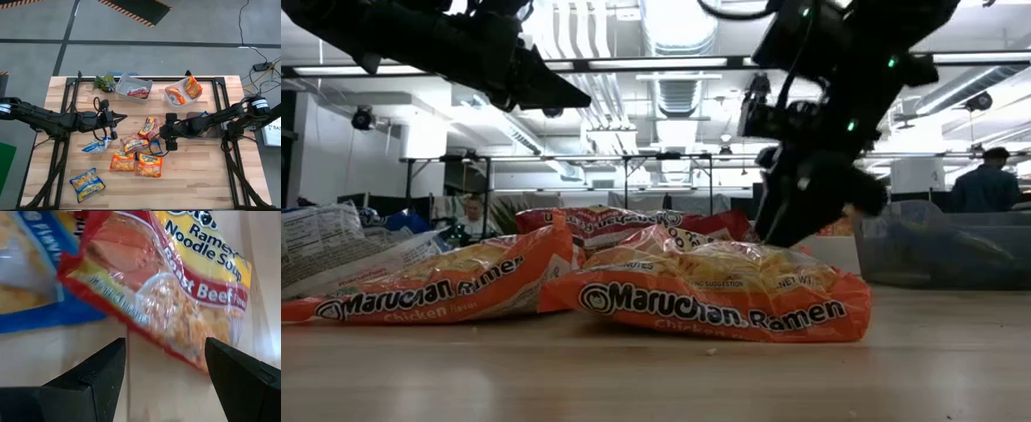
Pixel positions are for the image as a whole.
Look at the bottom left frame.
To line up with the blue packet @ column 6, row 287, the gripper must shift left.
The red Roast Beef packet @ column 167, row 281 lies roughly 3.9 centimetres from the fingertips.
